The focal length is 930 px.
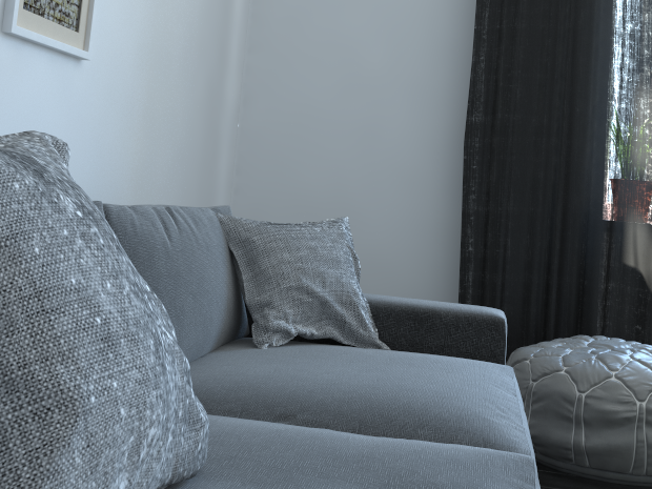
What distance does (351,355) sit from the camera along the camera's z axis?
2351 millimetres

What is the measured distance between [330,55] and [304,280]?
5.70 feet

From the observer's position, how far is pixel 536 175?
371 cm

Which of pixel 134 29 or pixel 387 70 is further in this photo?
pixel 387 70

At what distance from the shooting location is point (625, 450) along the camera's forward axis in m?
2.87

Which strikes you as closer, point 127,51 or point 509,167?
point 127,51

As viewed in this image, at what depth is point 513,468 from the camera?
1.57 meters

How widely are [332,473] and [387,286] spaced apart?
2.59m

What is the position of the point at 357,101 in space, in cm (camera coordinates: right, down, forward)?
(14, -61, 396)

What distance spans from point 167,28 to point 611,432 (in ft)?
6.09

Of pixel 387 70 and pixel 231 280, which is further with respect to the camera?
pixel 387 70

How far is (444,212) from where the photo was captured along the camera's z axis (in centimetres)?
392

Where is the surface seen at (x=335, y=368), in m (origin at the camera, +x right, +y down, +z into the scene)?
(0.02, 0.27, 2.16)

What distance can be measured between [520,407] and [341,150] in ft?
6.63

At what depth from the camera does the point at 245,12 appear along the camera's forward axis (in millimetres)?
3963

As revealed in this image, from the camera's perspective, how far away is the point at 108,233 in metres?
1.12

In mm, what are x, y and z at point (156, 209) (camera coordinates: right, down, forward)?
(-384, -78, 2101)

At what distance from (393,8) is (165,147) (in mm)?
1333

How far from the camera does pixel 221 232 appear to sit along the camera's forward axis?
2.49 meters

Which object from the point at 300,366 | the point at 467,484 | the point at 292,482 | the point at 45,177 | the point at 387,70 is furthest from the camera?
the point at 387,70

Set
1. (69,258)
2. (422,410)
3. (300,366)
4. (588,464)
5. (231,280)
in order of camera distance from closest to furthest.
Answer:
1. (69,258)
2. (422,410)
3. (300,366)
4. (231,280)
5. (588,464)

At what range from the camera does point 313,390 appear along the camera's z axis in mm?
1920

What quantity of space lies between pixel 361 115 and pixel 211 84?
2.33 feet
